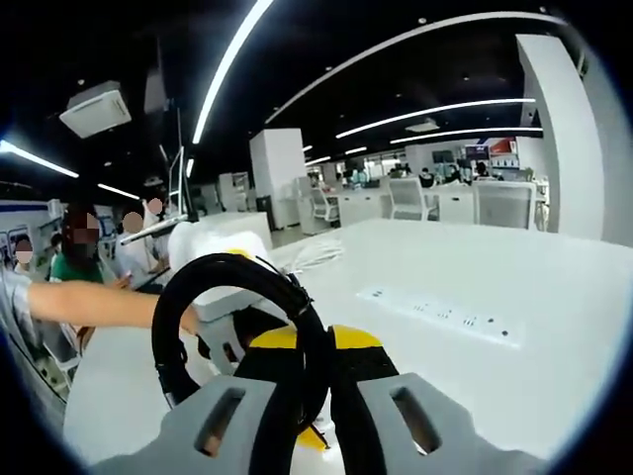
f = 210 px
The distance from the camera to the spot at (326, 176) is 5.04 m.
In this image, the depth of the spot at (337, 65) is roughly 2.21 m.
From the lens, the power strip near (443, 316) is about 0.25 m away.
Of the spot at (386, 244) and the spot at (184, 103), the more remote from the camera is the spot at (184, 103).
